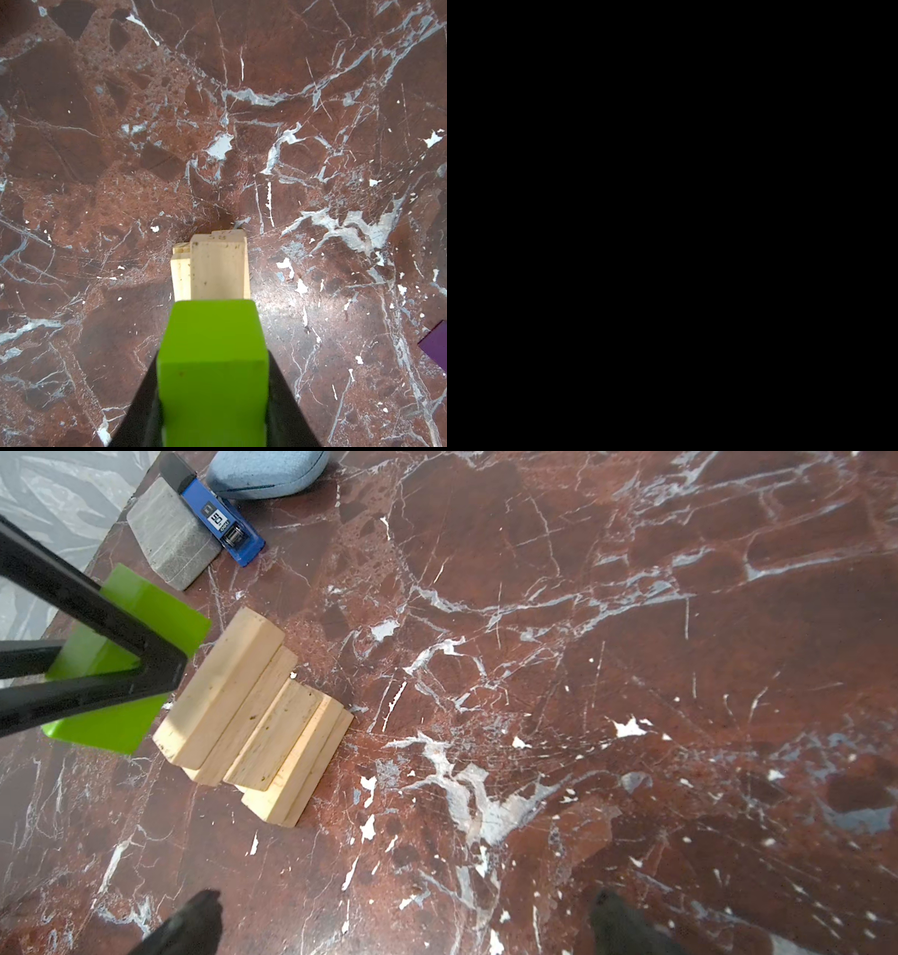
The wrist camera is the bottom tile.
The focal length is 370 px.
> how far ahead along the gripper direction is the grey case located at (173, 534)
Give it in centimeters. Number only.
34.7
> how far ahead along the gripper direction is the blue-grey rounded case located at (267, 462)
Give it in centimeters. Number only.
34.1
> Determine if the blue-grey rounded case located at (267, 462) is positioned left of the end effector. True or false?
true
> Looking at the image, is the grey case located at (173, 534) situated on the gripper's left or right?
left
